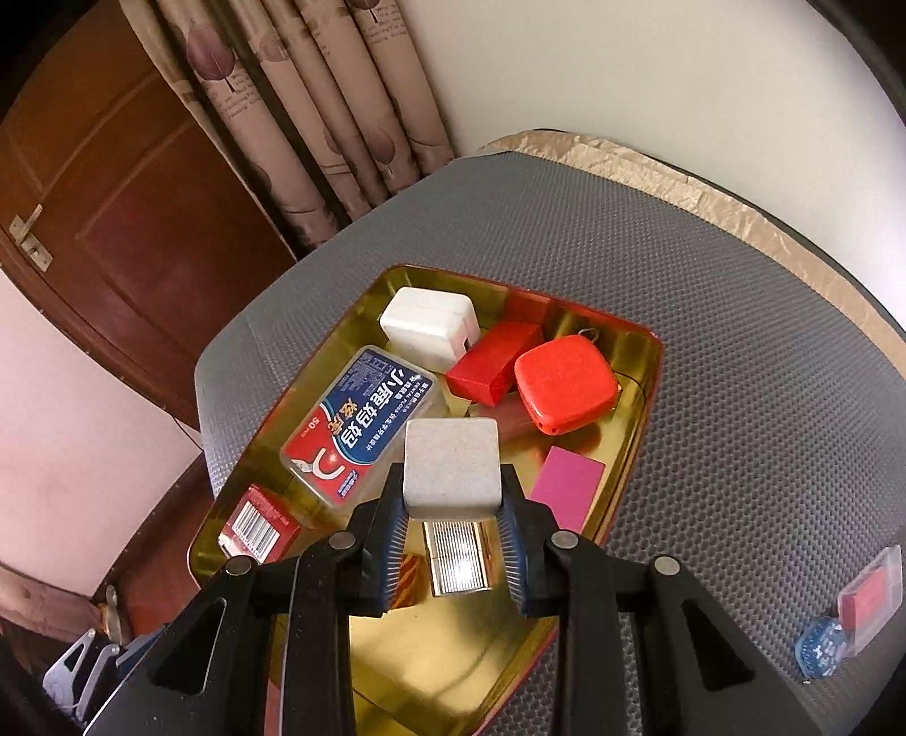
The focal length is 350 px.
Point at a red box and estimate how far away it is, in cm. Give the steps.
Position in the image: (492, 362)
Endpoints: (462, 398), (534, 323)
Apparent size = √((534 − 462)² + (398 − 323)²) = 104 px
True size ≈ 6.1 cm
Distance = focal length × true size ÷ apparent size = 350 × 6.1 ÷ 104 = 20.5 cm
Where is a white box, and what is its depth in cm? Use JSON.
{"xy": [427, 325], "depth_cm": 18.5}
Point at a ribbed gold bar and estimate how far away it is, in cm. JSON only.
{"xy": [458, 557], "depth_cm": 13.0}
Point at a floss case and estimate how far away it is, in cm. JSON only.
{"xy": [362, 422], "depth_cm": 18.0}
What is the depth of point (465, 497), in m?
0.102
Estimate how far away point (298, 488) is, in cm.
21.2
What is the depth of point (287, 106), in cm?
42.5
